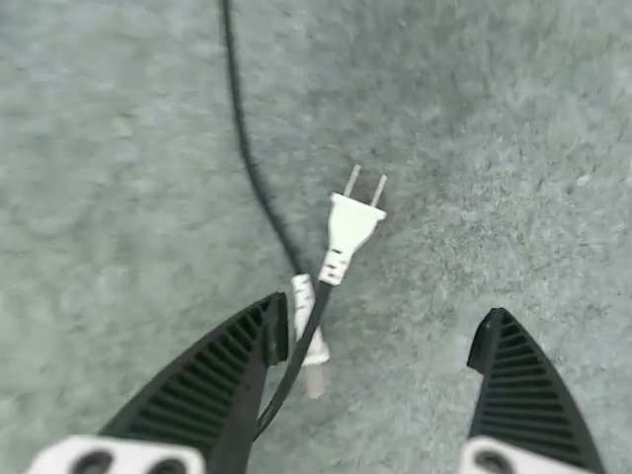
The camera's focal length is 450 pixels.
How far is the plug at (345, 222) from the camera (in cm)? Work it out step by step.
Real span ≈ 2.1 cm
Edge pixels: (331, 213), (368, 238)
Apparent span = √((368 − 331)² + (238 − 213)²) = 45 px
Depth = focal length × real span ÷ apparent span = 450 × 2.1 ÷ 45 = 21.0 cm
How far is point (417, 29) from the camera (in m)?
0.202
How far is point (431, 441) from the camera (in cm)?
23.2
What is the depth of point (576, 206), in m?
0.216
